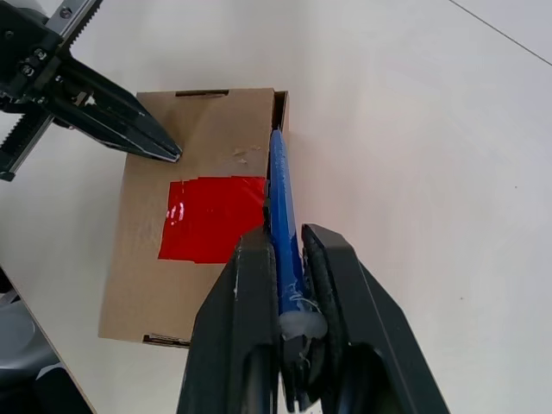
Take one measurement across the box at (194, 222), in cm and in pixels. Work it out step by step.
True size ≈ 12.5 cm
Edges: (175, 345), (215, 90)
Apparent size = √((215 - 175)² + (345 - 90)²) = 258 px
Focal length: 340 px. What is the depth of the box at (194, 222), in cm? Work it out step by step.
Depth = focal length · true size / apparent size = 340 · 12.5 / 258 = 16.5 cm
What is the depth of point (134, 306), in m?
0.15
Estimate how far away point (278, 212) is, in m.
0.09
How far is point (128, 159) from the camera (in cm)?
18.0
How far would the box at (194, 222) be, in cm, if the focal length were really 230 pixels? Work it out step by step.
Depth = focal length · true size / apparent size = 230 · 12.5 / 258 = 11.1 cm
